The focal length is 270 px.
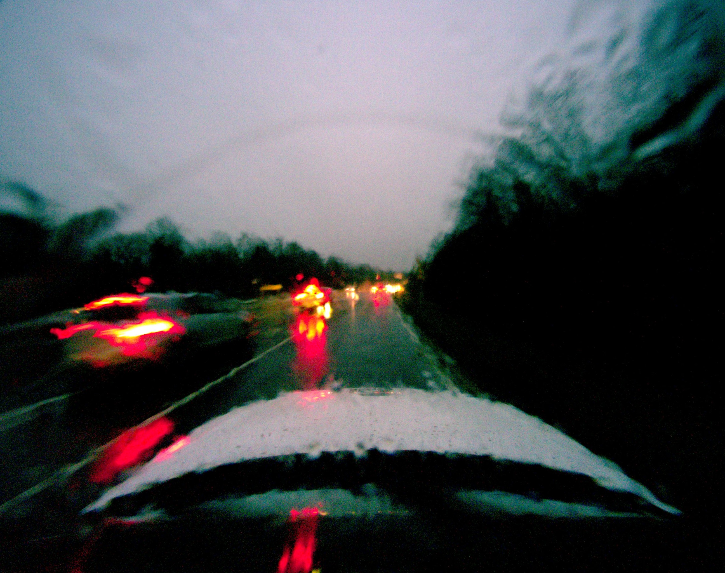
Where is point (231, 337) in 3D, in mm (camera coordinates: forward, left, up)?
(6604, 3313, -1268)

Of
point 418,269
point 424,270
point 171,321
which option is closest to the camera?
point 171,321

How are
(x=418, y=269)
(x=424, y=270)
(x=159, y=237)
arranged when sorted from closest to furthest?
1. (x=424, y=270)
2. (x=418, y=269)
3. (x=159, y=237)

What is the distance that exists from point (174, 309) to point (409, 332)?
6480 millimetres

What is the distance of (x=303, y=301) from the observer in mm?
17778

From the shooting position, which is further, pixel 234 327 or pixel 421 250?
pixel 421 250

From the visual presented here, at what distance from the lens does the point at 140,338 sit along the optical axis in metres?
4.24

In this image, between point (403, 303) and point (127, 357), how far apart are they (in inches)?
828

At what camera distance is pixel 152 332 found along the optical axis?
4391 millimetres

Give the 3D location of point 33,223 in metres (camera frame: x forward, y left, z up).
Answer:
(31.20, 38.39, 7.02)

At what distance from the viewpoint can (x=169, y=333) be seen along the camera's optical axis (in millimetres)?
4652

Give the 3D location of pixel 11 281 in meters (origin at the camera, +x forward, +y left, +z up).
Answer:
(29.75, 39.10, 0.42)

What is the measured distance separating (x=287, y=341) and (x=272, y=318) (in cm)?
2717

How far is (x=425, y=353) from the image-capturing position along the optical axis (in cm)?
622

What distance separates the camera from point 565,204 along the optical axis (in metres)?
9.68

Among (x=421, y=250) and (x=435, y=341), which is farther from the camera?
(x=421, y=250)

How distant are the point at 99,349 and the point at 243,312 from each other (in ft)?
11.2

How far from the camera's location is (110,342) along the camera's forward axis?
4.08 meters

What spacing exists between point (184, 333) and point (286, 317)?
29.4 m

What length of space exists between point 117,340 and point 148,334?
373 mm

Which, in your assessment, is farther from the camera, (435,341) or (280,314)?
(280,314)

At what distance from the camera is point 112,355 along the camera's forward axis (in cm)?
402

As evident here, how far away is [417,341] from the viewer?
7439 mm
